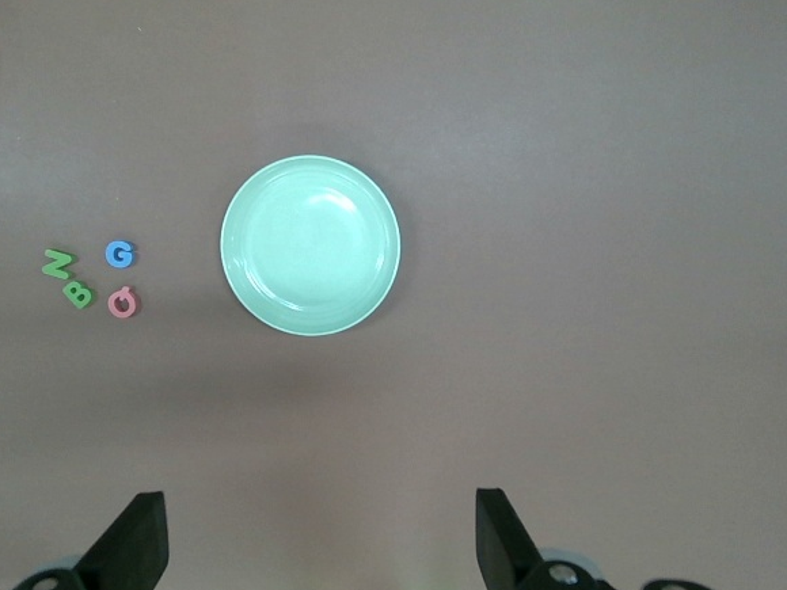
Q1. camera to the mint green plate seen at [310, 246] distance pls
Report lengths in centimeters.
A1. Around 60.1 centimeters.

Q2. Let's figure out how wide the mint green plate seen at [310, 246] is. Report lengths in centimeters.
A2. 19.9 centimeters wide.

